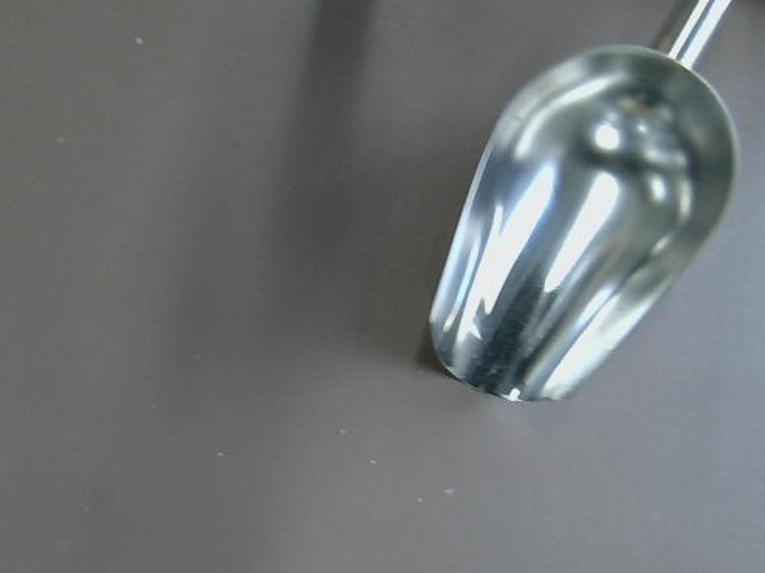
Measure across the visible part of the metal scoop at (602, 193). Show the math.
Physical span ~ 10.1 cm
Edge pixels: (486, 145), (707, 237)
Apparent span = sqrt((707 - 486)**2 + (237 - 145)**2) = 239 px
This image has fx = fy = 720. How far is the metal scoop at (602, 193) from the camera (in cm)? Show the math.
Depth = focal length * physical span / apparent span = 720 * 10.1 / 239 = 30.4 cm
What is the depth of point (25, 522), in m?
0.312
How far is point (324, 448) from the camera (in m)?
0.318
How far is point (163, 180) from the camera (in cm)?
32.4
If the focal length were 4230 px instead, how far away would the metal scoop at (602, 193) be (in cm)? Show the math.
Depth = focal length * physical span / apparent span = 4230 * 10.1 / 239 = 178.8 cm
